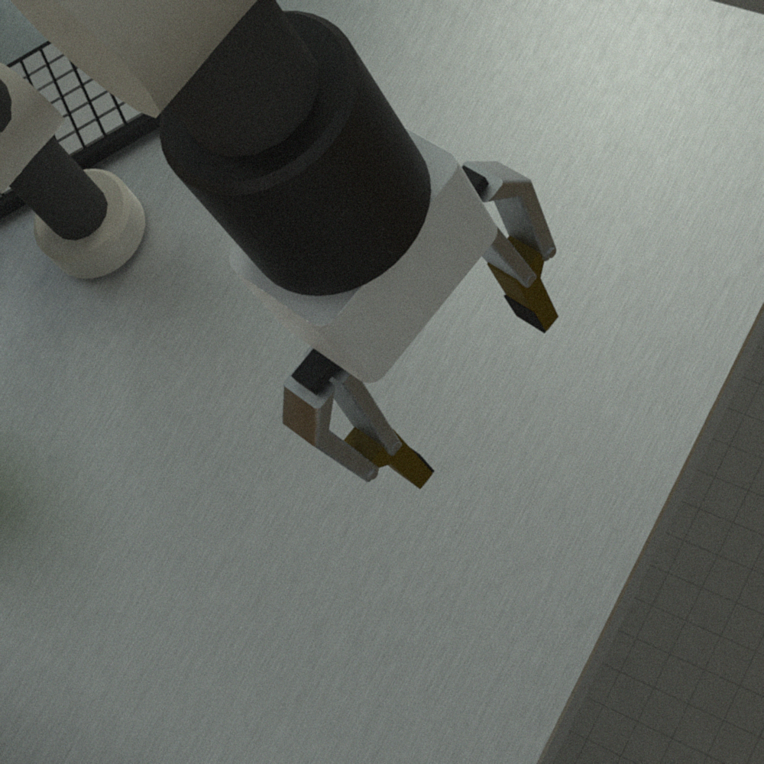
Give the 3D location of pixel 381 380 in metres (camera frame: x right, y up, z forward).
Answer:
(0.000, 0.001, 1.165)

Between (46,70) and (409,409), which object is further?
(46,70)

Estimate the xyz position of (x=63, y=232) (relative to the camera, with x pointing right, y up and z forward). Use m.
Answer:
(-0.239, 0.112, 1.238)

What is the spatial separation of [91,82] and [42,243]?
0.155 meters

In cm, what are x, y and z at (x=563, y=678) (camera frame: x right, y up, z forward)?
(11.5, -18.8, 104.4)

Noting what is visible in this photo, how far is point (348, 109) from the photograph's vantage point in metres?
0.527

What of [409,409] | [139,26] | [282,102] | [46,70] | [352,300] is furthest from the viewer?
[46,70]

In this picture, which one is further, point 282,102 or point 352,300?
point 352,300

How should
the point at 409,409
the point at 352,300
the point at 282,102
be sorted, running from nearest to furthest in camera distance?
1. the point at 282,102
2. the point at 352,300
3. the point at 409,409

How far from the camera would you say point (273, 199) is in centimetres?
53.1

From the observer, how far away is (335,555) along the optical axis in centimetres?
112.3

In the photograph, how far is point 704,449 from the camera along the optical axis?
1102 mm

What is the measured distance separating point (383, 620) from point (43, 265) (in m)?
0.415

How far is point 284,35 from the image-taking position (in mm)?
510

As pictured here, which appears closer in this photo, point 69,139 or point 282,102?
point 282,102

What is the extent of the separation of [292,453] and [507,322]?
17.7 centimetres

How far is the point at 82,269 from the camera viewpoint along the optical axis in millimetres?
1254

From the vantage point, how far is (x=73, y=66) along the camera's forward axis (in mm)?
1343

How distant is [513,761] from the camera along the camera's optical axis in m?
1.033

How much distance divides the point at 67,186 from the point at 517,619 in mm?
452

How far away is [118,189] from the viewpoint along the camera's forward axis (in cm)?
125.4

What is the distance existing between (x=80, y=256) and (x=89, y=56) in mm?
773

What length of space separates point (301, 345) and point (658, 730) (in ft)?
3.052
